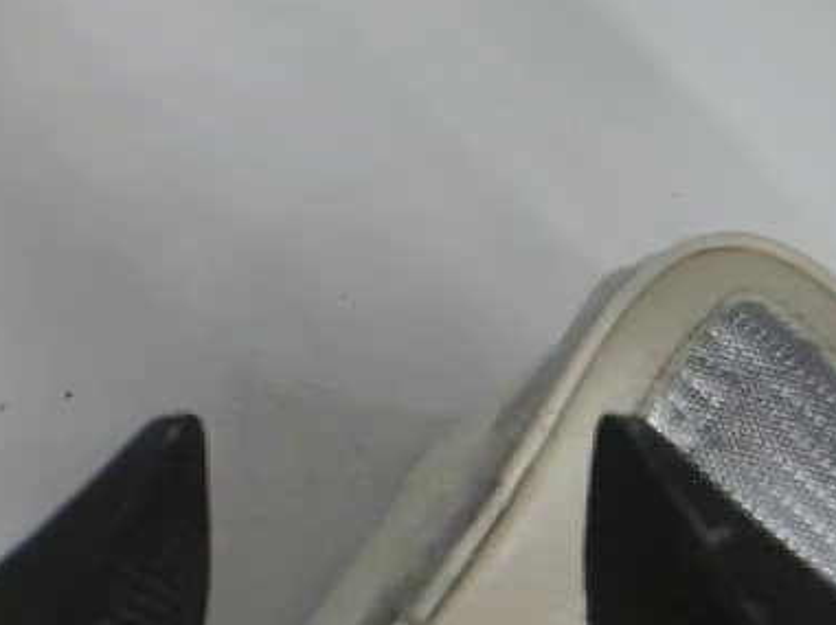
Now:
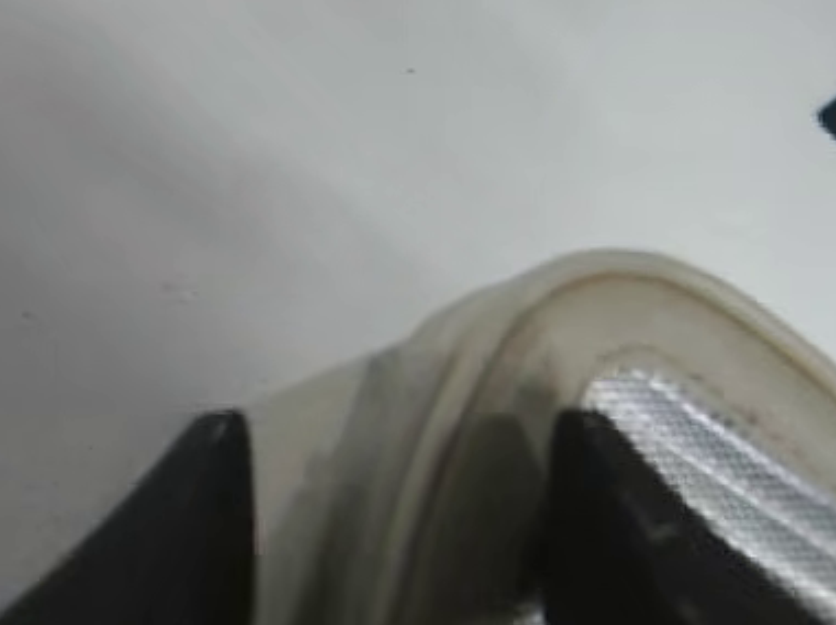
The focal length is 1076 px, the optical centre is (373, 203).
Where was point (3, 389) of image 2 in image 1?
[358, 349]
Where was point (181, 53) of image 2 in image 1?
[516, 158]
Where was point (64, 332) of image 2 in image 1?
[403, 323]
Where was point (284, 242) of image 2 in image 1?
[567, 300]
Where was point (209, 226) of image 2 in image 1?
[514, 277]
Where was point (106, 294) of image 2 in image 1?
[435, 306]
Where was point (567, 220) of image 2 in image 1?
hidden
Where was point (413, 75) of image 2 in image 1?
[690, 203]
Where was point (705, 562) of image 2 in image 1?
on the gripper
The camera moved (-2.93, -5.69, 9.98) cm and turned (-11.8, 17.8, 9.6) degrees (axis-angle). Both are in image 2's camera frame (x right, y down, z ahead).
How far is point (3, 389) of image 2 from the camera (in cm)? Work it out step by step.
Same point in image 1: (358, 349)
Lens distortion: small
With the camera's turn undone = (358, 349) rotated by (11.8, -17.8, -9.6) degrees = (20, 157)
Shift in y = 157 − 389 = -232 px
Pixels from centre = 157 − 203 = -46 px
Depth = (focal length × move down − pixels from centre × move ahead) / shift = (1076 × (-5.69) − (-46) × 9.98) / (-232) = (-6122.44 − (-459.08)) / (-232) = -5663.36 / (-232) = 24.4 cm
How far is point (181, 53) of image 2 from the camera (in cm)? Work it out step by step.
Same point in image 1: (516, 158)
Lens distortion: small
With the camera's turn undone = (516, 158) rotated by (11.8, -17.8, -9.6) degrees = (149, -67)
Shift in y = -67 − 53 = -120 px
Pixels from centre = -67 − 203 = -270 px
Depth = (focal length × move down − pixels from centre × move ahead) / shift = (1076 × (-5.69) − (-270) × 9.98) / (-120) = (-6122.44 − (-2694.6)) / (-120) = -3427.84 / (-120) = 28.6 cm
